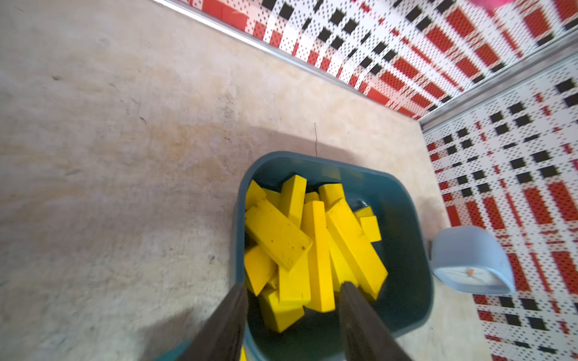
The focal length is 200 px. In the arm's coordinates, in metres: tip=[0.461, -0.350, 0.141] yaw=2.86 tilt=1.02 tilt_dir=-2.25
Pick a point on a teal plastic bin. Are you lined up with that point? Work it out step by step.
Teal plastic bin: at (310, 340)
Where the gripper would land, going straight down: (223, 286)
Gap right in the image ≈ 0.072 m
Gap up in the image ≈ -0.042 m
Image right, in the arm's axes = (cos(yaw), sin(yaw)) = (cos(2.86), sin(2.86)) = (-0.961, 0.278)
Image up, in the arm's axes = (-sin(yaw), cos(yaw)) = (-0.278, -0.961)
Move = gap right * image right + gap up * image up = 0.072 * (-0.961, 0.278) + (-0.042) * (-0.278, -0.961) = (-0.058, 0.060) m
Goal = tip + move = (0.461, -0.350) + (-0.058, 0.060) = (0.403, -0.290) m
Length of the move = sqrt((-0.058)^2 + 0.060^2) = 0.083 m
Lined up (within 0.02 m)? 0.083 >= 0.02, so no
